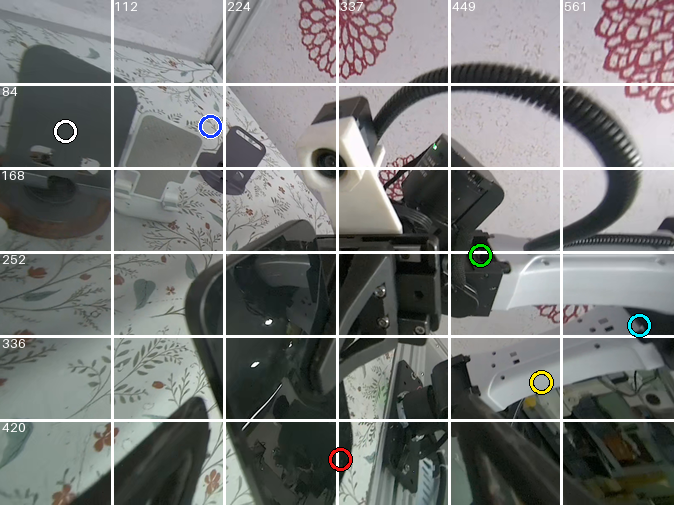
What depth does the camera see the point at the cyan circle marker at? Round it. Seen from the camera, the point at the cyan circle marker lies at a depth of 31 cm.
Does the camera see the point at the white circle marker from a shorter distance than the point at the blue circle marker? Yes
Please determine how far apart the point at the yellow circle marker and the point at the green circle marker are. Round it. The straight-line distance between the point at the yellow circle marker and the point at the green circle marker is 21 cm.
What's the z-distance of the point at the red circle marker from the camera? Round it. Seen from the camera, the point at the red circle marker lies at a depth of 16 cm.
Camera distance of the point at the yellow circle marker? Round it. The distance from the camera to the point at the yellow circle marker comes out to 36 cm.
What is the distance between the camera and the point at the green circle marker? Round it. Looking through the camera, the point at the green circle marker is about 28 cm away.
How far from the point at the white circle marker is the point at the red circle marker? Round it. Going straight from the point at the red circle marker to the point at the white circle marker covers 30 cm.
